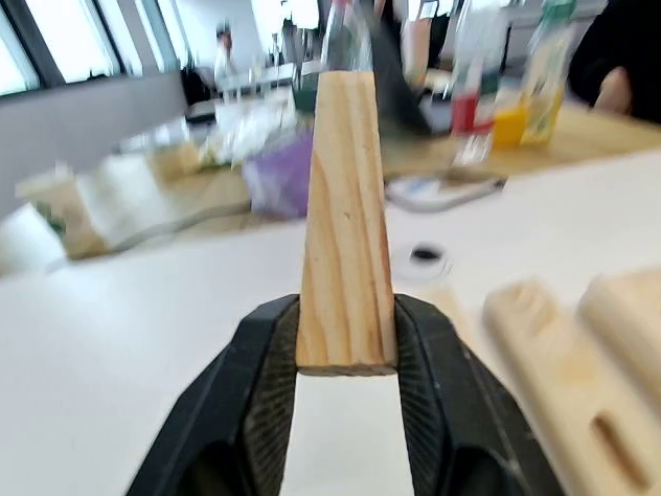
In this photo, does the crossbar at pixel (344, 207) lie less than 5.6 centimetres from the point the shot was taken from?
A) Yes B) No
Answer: B
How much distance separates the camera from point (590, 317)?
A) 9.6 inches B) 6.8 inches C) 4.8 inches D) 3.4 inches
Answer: B
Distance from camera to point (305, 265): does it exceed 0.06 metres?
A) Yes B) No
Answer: A
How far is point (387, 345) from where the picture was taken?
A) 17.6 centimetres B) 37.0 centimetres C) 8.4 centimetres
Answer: C
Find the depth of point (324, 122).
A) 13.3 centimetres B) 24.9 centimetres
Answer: A
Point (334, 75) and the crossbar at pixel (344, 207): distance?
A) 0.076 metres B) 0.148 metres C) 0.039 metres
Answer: A
